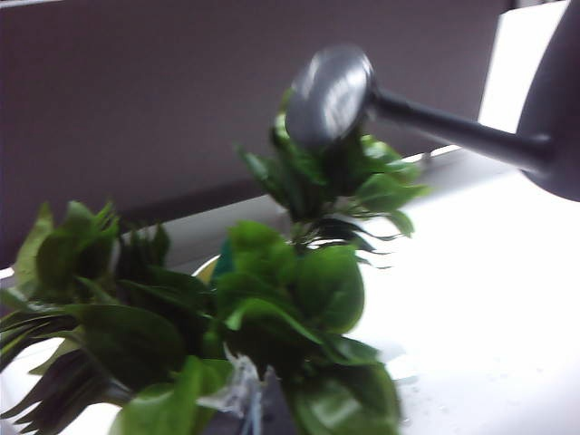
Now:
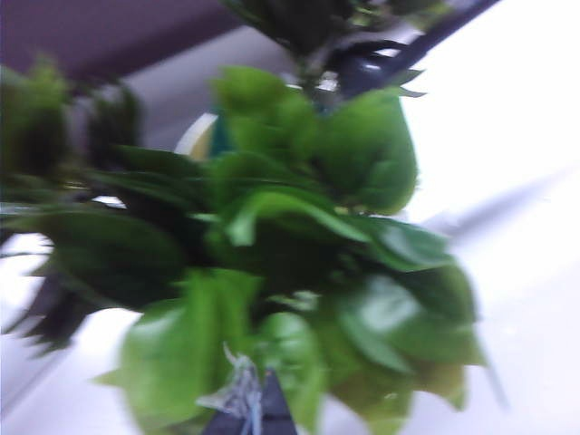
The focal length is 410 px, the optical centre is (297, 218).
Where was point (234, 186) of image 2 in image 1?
[232, 295]
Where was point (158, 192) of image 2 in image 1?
[174, 298]
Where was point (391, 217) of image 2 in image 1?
[343, 334]
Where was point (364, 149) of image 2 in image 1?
[326, 282]
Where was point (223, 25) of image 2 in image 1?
[237, 197]
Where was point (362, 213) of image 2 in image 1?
[322, 330]
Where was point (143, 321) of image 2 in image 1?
[143, 395]
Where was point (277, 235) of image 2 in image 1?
[257, 333]
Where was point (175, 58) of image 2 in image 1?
[194, 217]
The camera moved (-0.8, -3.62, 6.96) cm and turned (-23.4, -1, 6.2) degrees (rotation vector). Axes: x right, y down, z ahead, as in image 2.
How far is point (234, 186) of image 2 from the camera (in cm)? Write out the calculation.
In image 1: (232, 295)
Lens distortion: small
Without the rotation = (232, 295) rotated by (23.4, 1, -6.2) degrees = (239, 132)
Shift in y = 132 − 186 = -54 px
Pixels from centre = 132 − 218 = -86 px
Depth = (focal length × move down − pixels from centre × move ahead) ÷ shift = (410 × (-3.62) − (-86) × 6.96) ÷ (-54) = (-1484.2 − (-598.56)) ÷ (-54) = -885.64 ÷ (-54) = 16.4 cm
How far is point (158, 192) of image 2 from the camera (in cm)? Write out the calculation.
In image 1: (174, 298)
Lens distortion: small
Without the rotation = (174, 298) rotated by (23.4, 1, -6.2) degrees = (182, 141)
Shift in y = 141 − 192 = -51 px
Pixels from centre = 141 − 218 = -77 px
Depth = (focal length × move down − pixels from centre × move ahead) ÷ shift = (410 × (-3.62) − (-77) × 6.96) ÷ (-51) = (-1484.2 − (-535.92)) ÷ (-51) = -948.28 ÷ (-51) = 18.6 cm
